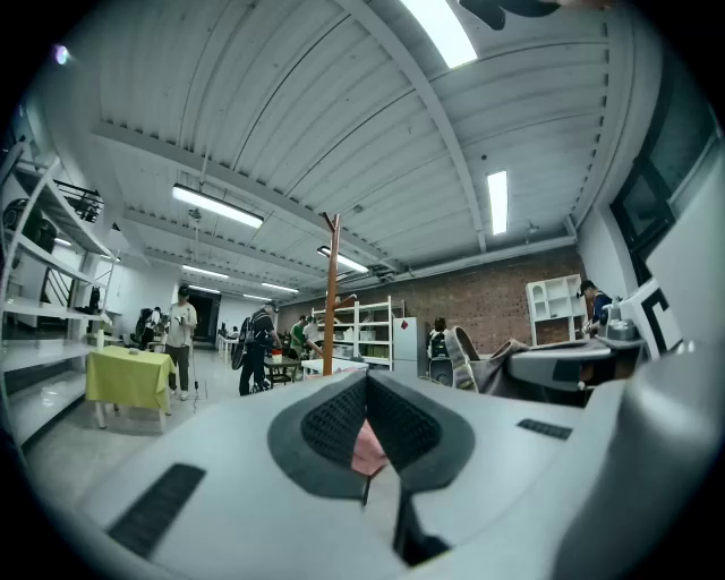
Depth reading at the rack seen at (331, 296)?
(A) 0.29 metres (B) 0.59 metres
(B)

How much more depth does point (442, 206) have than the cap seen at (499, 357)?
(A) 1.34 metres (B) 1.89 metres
(B)

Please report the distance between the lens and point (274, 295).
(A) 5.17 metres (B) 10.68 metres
(A)

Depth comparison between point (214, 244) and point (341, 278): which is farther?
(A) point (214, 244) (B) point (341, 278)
(B)

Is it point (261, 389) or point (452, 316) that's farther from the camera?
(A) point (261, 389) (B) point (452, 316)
(B)

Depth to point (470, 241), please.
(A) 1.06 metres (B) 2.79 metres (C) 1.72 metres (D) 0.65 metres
(B)

